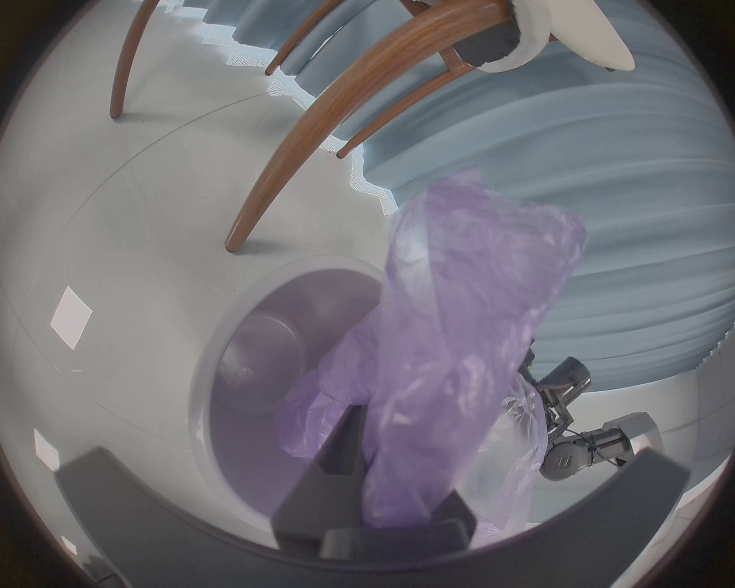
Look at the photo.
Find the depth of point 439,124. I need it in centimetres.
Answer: about 37.6 centimetres
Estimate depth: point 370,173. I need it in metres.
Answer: about 0.529 metres
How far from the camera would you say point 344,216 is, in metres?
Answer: about 0.503 metres
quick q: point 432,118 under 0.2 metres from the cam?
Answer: no
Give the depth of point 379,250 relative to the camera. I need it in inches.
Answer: about 23.3 inches
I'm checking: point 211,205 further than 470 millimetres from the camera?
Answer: no
